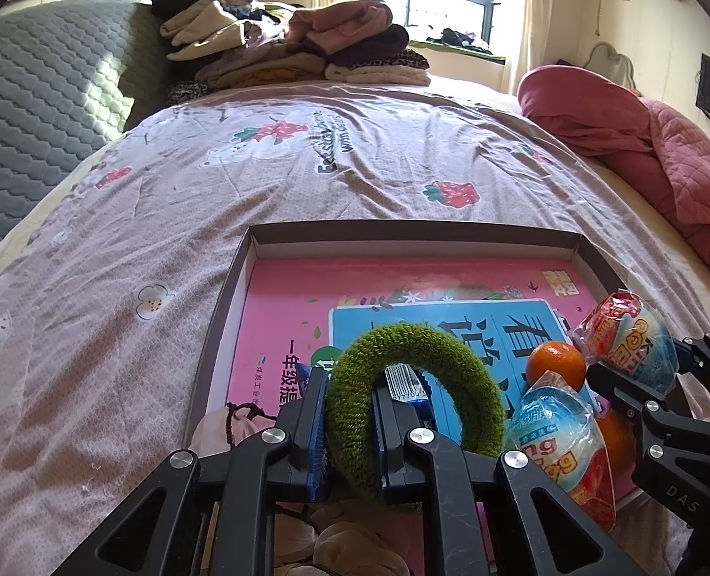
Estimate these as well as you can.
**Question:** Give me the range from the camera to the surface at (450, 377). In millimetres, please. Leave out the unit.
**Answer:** 107

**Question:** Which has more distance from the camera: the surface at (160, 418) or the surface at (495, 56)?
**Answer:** surface at (495, 56)

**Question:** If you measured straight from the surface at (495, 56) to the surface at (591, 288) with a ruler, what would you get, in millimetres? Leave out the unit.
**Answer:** 2953

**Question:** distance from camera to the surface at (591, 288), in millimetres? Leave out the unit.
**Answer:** 214

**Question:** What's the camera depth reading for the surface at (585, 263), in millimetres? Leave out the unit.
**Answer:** 227

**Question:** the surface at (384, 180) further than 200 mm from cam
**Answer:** Yes.

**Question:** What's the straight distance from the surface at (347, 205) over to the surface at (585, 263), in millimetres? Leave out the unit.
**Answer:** 239

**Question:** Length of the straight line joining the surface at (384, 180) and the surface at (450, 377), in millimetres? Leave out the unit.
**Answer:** 262

